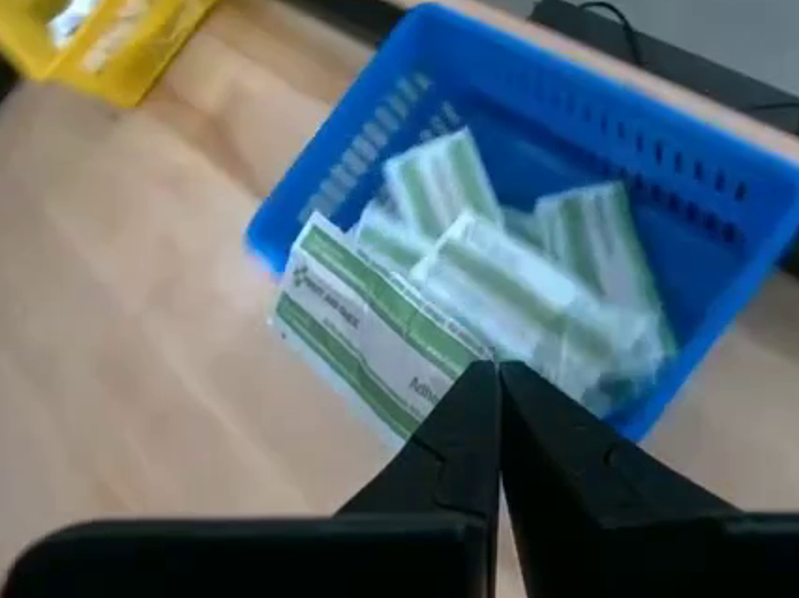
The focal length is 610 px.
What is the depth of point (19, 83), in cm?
42.3
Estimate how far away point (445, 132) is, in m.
0.258
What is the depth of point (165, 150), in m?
0.343
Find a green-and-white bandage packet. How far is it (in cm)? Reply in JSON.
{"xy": [437, 182], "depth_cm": 22.5}
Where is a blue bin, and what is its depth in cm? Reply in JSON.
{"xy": [571, 130], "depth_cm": 22.1}
